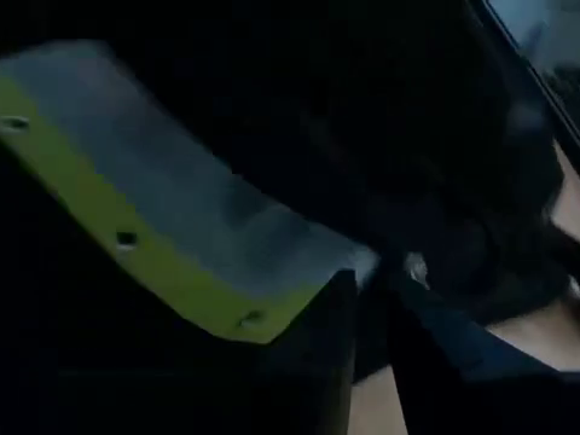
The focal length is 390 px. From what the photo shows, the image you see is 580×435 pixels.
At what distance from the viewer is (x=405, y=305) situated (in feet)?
0.262

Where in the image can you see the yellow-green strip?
(112, 206)

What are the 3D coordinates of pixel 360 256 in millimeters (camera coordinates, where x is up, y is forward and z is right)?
(-15, 150, 27)

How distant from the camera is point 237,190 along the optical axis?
16.5 cm

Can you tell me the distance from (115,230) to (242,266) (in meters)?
0.046

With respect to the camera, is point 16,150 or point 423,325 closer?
point 423,325

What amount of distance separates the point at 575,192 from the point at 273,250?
0.426 metres

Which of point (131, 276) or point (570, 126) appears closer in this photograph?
point (131, 276)

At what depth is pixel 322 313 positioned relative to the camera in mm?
76

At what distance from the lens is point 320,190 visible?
0.164m

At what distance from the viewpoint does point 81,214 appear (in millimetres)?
146

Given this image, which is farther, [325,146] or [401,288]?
[325,146]

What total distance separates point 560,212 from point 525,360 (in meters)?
0.417

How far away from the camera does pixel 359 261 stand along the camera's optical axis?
0.488 feet

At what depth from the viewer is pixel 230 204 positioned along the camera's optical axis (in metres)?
0.161

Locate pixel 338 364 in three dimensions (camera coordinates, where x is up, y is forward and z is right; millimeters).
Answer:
(-23, 60, 8)

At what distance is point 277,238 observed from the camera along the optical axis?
0.154m
